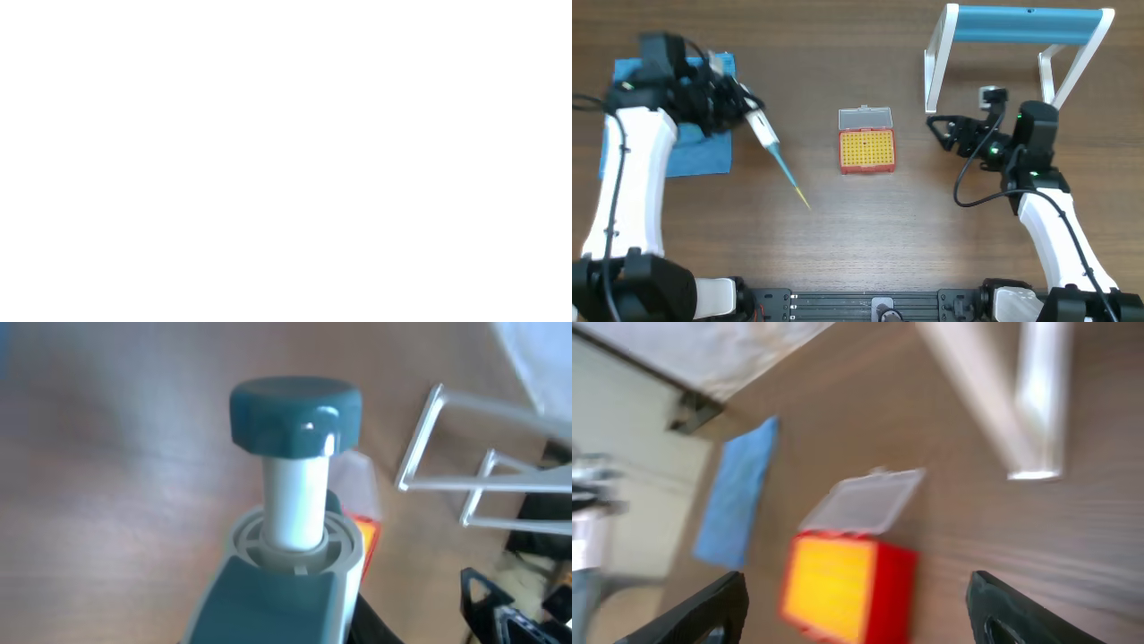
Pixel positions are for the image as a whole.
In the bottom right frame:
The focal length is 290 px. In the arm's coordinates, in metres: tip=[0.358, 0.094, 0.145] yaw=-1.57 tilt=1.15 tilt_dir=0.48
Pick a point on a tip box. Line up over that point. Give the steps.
Tip box: pixel (844, 580)
Going straight down, the gripper lands at: (1024, 604)
Offset right in the image ~ -0.119 m
Offset up in the image ~ 0.019 m
Image right, in the arm's axes = (cos(yaw), sin(yaw)) = (cos(-1.57), sin(-1.57)) = (0.001, -1.000)
Image up, in the arm's axes = (-sin(yaw), cos(yaw)) = (1.000, 0.001)
Move = offset right * image right + offset up * image up = -0.119 * (0.001, -1.000) + 0.019 * (1.000, 0.001) = (0.019, 0.119) m
New position = tip + move = (0.358, 0.094) + (0.019, 0.119) = (0.377, 0.213) m
Length of the move = sqrt(0.019**2 + 0.119**2) = 0.121 m
Lined up before the move (within 0.02 m)? 0.121 >= 0.02, so no
